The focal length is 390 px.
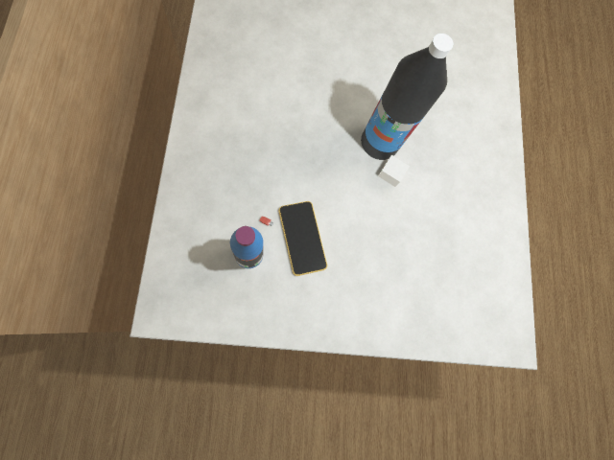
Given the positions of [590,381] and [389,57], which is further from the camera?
[590,381]

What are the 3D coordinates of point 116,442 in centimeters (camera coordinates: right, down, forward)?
(-62.6, 69.8, 127.5)

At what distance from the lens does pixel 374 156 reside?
33.09 inches

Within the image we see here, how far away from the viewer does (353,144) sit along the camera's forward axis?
33.53 inches

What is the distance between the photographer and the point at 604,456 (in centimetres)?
143.6

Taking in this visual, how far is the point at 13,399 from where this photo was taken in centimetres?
127.2

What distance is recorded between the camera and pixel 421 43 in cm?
93.8

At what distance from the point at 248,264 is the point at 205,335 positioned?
0.16 m

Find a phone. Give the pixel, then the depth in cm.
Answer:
(302,238), 77.9 cm

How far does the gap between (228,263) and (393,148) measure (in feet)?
1.33

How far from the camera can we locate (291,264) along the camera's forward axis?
765 millimetres

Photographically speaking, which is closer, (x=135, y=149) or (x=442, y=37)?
(x=442, y=37)

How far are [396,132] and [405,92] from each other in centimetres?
11.3

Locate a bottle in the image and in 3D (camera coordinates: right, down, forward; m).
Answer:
(407, 99), at (0.164, -0.214, 0.635)

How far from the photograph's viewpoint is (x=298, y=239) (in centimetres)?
77.7

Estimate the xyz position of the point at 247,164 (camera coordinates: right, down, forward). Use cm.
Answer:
(-12.4, -13.8, 81.3)

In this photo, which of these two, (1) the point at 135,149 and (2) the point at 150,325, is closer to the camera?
(2) the point at 150,325

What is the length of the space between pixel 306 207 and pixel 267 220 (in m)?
0.09

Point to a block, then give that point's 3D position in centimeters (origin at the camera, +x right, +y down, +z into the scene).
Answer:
(393, 171), at (18.2, -12.3, 81.2)

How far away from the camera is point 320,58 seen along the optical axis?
896 mm
